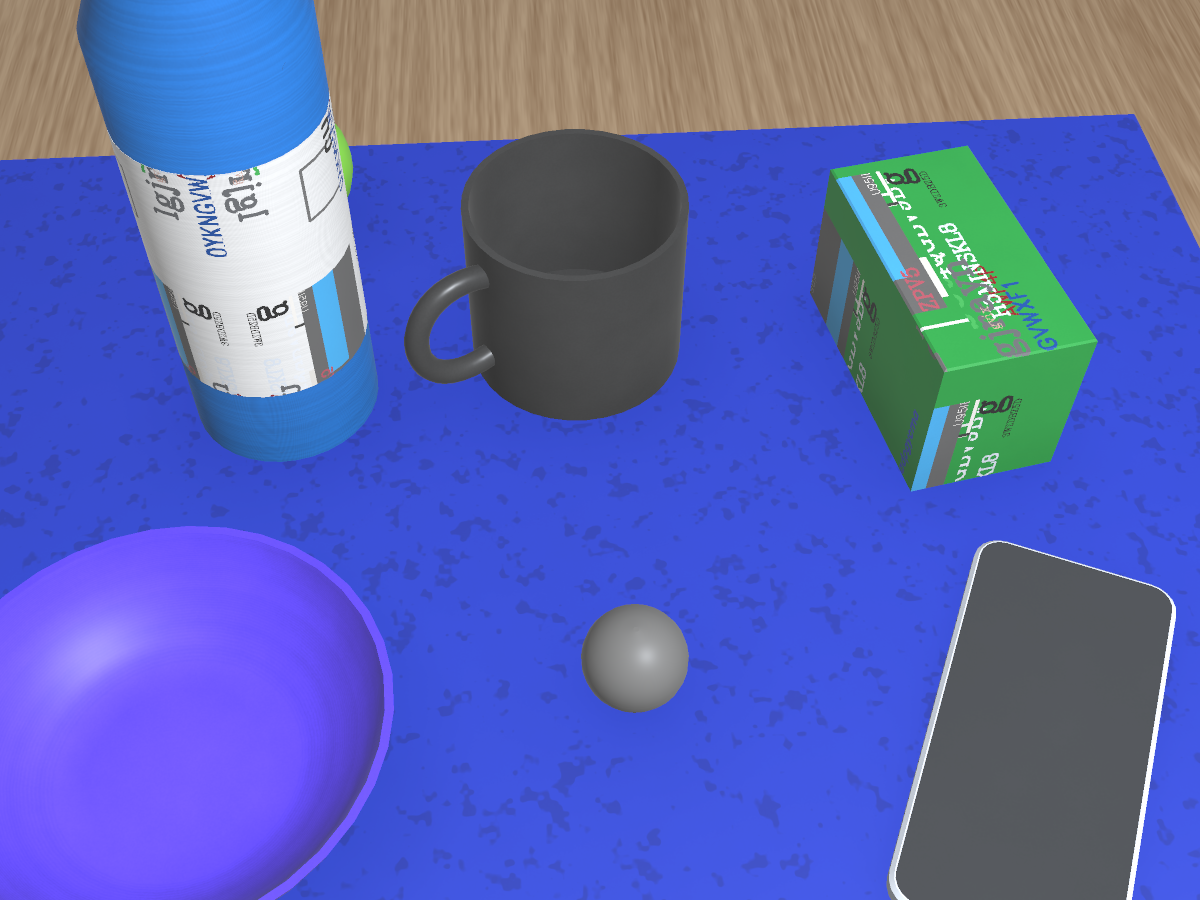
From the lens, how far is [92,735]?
506 millimetres

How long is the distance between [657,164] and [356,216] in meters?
0.169

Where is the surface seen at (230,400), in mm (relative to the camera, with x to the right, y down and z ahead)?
(-144, -19, 563)

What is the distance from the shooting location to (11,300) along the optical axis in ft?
2.125

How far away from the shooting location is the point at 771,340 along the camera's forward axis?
635 millimetres

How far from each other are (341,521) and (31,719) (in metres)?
0.135

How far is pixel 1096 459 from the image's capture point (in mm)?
593

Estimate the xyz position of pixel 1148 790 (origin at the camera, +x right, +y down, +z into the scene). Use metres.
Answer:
(0.187, 0.116, 0.493)

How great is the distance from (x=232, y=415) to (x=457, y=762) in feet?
0.555

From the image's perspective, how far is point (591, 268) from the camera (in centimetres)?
65.6

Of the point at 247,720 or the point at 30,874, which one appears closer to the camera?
the point at 30,874

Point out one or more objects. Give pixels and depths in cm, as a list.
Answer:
- mug [566, 319]: 55.8 cm
- ball [634, 658]: 49.1 cm

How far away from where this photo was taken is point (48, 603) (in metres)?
0.511

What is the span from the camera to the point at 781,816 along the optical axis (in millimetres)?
493

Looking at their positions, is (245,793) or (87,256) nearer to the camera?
(245,793)

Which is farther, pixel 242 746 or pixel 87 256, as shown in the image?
pixel 87 256

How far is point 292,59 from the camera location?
18.18 inches

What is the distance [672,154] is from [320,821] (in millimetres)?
382
